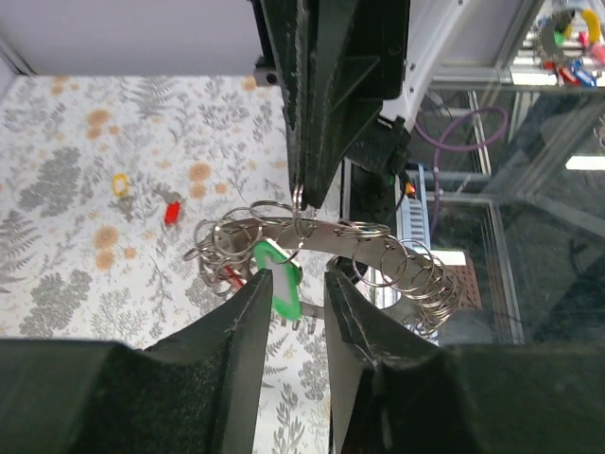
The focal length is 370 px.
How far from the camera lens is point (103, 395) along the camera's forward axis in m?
0.031

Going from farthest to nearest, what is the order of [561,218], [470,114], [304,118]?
[470,114]
[561,218]
[304,118]

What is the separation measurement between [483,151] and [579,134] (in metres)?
0.174

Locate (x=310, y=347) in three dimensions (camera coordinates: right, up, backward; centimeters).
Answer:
(0.8, -15.1, -48.1)

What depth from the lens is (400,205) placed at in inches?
22.77

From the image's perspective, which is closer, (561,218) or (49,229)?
(561,218)

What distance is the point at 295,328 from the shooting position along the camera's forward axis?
492 mm

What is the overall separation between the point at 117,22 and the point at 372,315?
0.849 meters

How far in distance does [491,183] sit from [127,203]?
1.961 feet

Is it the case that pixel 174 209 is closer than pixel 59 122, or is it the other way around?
pixel 174 209

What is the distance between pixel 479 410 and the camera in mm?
30

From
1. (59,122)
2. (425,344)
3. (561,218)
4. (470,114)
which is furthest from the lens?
(59,122)

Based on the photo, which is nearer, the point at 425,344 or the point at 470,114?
the point at 425,344

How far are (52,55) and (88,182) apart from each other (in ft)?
1.237

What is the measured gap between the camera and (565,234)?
1.773 ft

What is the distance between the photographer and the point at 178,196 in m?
0.609

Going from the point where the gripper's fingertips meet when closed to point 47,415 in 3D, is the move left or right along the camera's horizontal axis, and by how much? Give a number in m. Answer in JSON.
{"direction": "left", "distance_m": 0.017}

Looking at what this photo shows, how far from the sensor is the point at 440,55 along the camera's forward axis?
17.32 inches

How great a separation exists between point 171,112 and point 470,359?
0.765m

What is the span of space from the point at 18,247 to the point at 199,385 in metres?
0.689

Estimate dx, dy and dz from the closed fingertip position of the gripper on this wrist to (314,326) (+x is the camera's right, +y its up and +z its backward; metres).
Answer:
(0.017, -0.109, -0.345)

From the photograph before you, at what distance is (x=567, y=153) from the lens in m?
0.612

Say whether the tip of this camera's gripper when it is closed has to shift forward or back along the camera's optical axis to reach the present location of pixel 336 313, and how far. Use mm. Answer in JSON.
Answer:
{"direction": "back", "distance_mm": 50}

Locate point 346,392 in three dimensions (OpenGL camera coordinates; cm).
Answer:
(0.9, -3.4, -7.6)

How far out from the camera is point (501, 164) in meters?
0.608

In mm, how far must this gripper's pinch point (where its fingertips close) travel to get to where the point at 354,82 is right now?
87

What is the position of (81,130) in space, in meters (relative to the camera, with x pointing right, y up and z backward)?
(-0.427, 0.195, -0.696)
